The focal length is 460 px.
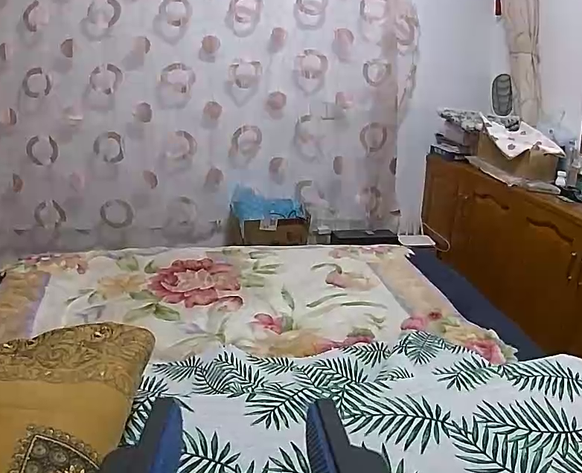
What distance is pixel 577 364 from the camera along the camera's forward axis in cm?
48.8

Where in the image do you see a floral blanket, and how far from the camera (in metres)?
(251, 297), 1.234 metres

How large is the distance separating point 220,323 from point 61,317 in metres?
0.409

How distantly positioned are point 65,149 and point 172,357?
1.394 m

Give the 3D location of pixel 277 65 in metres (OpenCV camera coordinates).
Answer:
(-0.051, -0.805, 2.040)

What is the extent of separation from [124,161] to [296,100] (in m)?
0.848

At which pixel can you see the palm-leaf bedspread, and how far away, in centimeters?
(437, 468), 34.2 centimeters

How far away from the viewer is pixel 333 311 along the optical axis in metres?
1.174

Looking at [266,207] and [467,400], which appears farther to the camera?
[266,207]

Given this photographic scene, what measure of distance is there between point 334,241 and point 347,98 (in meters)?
0.699

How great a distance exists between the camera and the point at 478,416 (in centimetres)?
40.8

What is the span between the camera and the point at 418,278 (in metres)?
1.414

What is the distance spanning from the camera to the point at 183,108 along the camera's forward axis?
1994 millimetres

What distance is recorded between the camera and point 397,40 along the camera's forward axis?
2.115 meters

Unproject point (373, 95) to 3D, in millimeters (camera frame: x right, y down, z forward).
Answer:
(415, -700, 2167)

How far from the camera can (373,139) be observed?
2233 mm

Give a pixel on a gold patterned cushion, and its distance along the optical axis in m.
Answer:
(28, 431), 0.249 m

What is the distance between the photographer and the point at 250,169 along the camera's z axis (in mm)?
2160

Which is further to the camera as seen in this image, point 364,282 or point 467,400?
point 364,282

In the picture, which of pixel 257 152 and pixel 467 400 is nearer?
pixel 467 400
